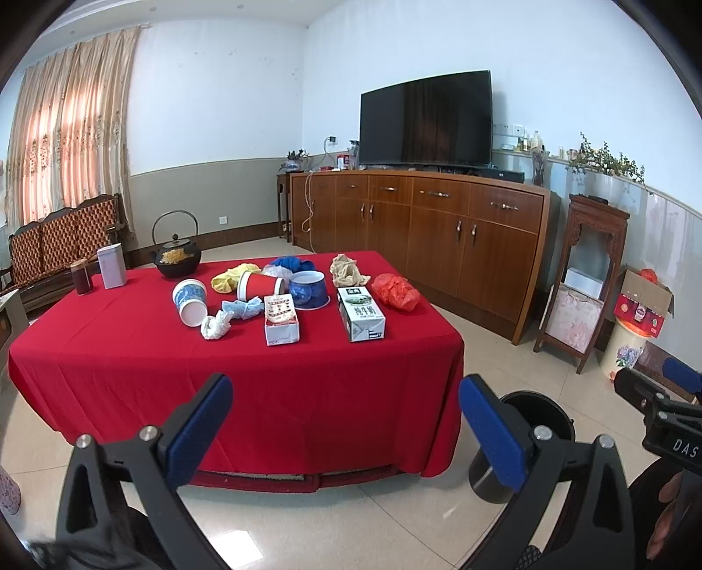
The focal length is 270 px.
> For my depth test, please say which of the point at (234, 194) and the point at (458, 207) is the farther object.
The point at (234, 194) is further away.
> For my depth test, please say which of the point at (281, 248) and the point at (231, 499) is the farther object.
The point at (281, 248) is further away.
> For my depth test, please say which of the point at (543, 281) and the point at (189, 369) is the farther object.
The point at (543, 281) is further away.
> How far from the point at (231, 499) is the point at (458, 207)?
About 1511 mm, straight-line.
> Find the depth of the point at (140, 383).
That's 349 mm.
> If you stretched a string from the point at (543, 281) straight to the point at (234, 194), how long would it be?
That's roughly 2938 mm.
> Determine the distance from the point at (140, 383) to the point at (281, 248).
Roughly 2404 mm in a straight line.
